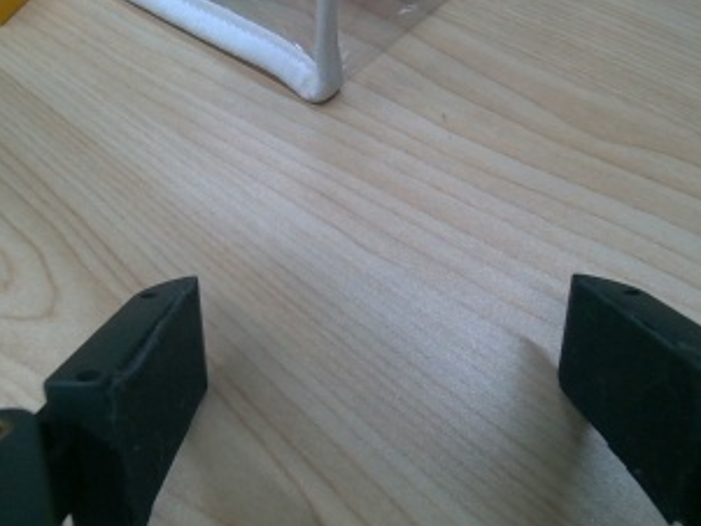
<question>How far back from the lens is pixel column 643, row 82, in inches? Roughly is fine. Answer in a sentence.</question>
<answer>From where the picture was taken, pixel column 643, row 82 is about 6 in away.</answer>
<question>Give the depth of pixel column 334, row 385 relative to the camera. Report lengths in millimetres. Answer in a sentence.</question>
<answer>Pixel column 334, row 385 lies at roughly 103 mm from the camera.</answer>
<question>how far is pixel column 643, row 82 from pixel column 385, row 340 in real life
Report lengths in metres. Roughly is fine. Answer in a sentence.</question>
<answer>The real-world distance between pixel column 385, row 340 and pixel column 643, row 82 is approximately 0.11 m.</answer>
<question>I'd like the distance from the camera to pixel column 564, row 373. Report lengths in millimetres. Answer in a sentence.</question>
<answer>Pixel column 564, row 373 lies at roughly 101 mm from the camera.</answer>
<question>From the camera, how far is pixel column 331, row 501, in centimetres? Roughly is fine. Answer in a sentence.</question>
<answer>Looking through the camera, pixel column 331, row 501 is about 9 cm away.</answer>
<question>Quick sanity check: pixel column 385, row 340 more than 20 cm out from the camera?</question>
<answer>No</answer>
